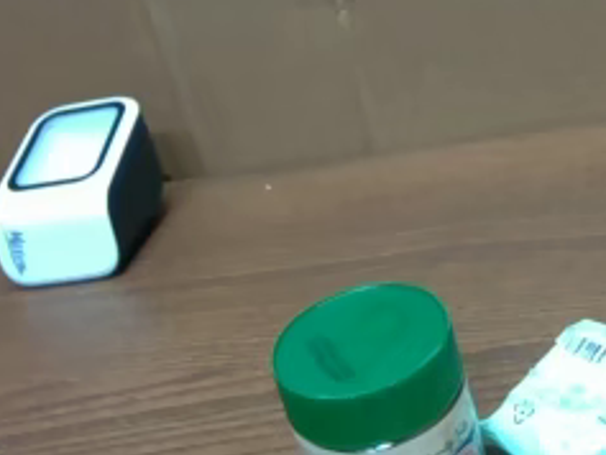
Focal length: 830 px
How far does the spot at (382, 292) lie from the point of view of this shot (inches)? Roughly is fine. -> 12
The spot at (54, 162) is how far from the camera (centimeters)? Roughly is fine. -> 61
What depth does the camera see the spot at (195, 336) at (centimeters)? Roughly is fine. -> 49
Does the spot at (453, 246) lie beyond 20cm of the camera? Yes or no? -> yes
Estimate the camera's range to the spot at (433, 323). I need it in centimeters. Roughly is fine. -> 29
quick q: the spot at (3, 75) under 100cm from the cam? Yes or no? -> yes
